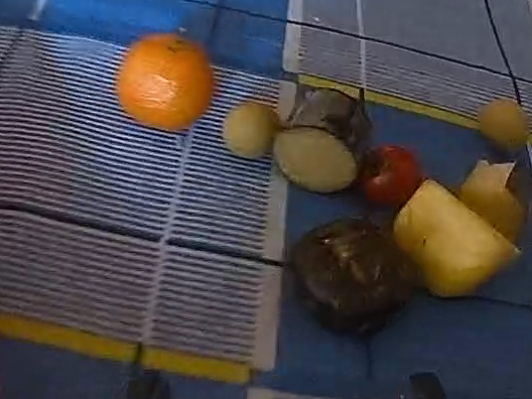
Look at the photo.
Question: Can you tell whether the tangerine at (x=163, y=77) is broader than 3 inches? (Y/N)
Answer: N

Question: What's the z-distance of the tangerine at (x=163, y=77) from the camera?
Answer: 9 inches

